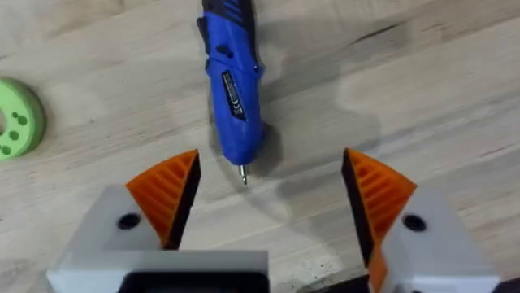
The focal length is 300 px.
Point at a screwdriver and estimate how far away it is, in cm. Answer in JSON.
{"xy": [226, 24], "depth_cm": 27.8}
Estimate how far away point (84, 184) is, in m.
0.343
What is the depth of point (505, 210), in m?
0.360
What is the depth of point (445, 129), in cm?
34.0
